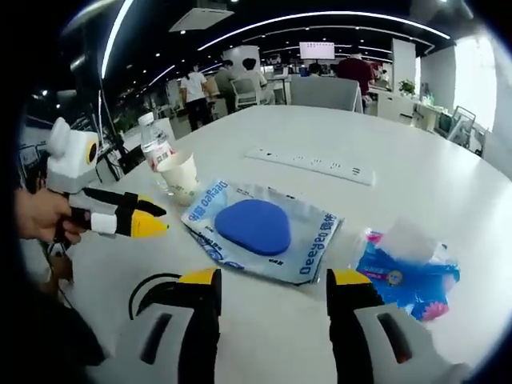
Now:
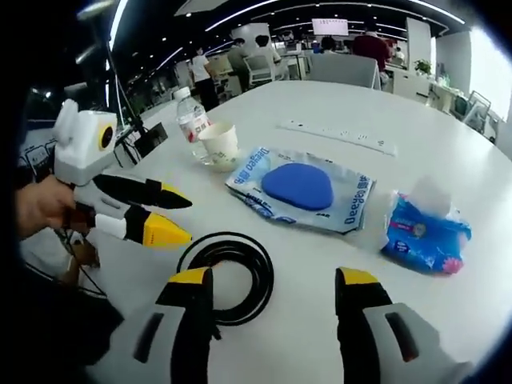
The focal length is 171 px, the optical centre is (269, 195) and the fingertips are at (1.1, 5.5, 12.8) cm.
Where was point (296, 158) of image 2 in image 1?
[255, 193]
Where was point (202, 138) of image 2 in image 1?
[160, 169]
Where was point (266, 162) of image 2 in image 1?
[223, 197]
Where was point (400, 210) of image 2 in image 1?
[369, 257]
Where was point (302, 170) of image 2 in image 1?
[260, 208]
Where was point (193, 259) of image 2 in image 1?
[142, 299]
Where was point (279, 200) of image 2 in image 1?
[231, 241]
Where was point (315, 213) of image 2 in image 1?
[268, 258]
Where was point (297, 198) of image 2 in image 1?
[249, 241]
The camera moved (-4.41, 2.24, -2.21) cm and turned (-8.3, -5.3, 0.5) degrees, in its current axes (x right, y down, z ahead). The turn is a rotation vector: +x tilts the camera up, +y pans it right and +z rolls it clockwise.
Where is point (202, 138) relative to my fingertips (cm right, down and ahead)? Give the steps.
Same point in image 1: (160, 169)
Lens distortion: too large to triangulate
Estimated depth ≈ 28.9 cm
Right of the camera ≈ -12.7 cm
Down from the camera ≈ -10.8 cm
From the fingertips = (right, down, depth) - fingertips = (-12.7, -10.8, 28.9) - (1.1, 5.5, 12.8) = (-13.8, -16.3, 16.1) cm
Would closing now pinch that exact spot? no
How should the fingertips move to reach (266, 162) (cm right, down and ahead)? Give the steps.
Same point in image 1: (223, 197)
Lens distortion: small
Without the rotation = (223, 197) rotated by (8.3, 5.3, -0.5) degrees = (239, 173)
Shift in x = 239 - 266 = -27 px
Pixels from centre = 239 - 269 = -30 px
Depth = (focal length × move right - pixels from centre × move ahead) / shift = (171 × (-4.41) - (-30) × (-2.21)) / (-27) = (-754.11 - 66.3) / (-27) = -820.41 / (-27) = 30.4 cm
Right of the camera ≈ -0.5 cm
Down from the camera ≈ -6.1 cm
From the fingertips = (right, down, depth) - fingertips = (-0.5, -6.1, 30.4) - (1.1, 5.5, 12.8) = (-1.6, -11.6, 17.6) cm
Would closing now pinch that exact spot? no
